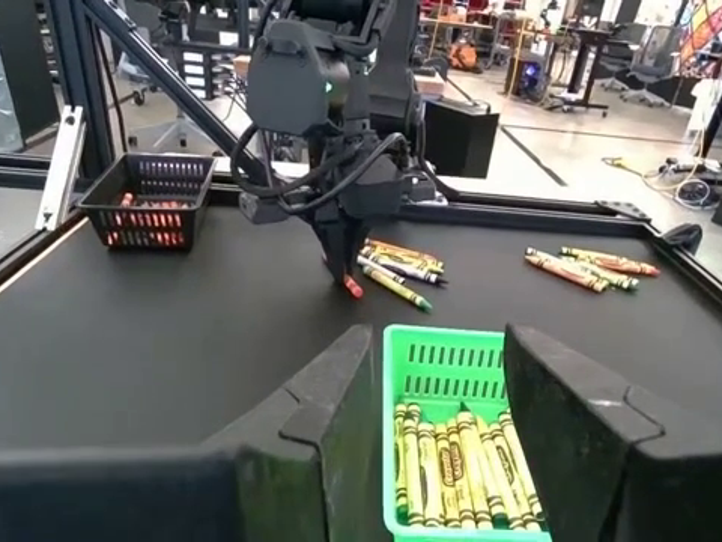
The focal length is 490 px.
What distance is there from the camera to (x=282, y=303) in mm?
456

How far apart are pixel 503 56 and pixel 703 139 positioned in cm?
206.3

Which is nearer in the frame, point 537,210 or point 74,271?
point 74,271

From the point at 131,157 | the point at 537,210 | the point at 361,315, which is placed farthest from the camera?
the point at 537,210

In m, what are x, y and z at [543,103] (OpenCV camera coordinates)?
(1.889, -1.728, 4.923)

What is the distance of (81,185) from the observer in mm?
611

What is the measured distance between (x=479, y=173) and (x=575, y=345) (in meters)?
2.433

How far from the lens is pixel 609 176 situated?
133.28 inches

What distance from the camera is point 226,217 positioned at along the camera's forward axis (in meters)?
0.608

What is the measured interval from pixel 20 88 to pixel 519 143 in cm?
338.3

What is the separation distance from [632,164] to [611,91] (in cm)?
200.4

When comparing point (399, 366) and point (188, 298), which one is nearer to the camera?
point (399, 366)

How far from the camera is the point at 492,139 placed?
2.711 metres

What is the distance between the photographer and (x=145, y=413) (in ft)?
1.095

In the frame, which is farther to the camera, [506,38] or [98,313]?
[506,38]

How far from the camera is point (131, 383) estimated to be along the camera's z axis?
357 mm

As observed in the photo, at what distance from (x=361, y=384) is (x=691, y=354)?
462 mm

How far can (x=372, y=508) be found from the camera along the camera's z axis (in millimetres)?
279

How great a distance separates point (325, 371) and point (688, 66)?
5.273m

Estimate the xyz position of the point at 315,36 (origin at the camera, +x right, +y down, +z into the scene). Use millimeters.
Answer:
(-31, -160, 337)

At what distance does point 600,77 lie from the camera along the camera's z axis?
5.022m

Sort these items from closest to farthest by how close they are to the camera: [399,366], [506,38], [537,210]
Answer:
[399,366]
[537,210]
[506,38]

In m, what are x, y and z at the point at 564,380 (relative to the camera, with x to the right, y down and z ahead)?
(0.034, 0.018, 0.080)
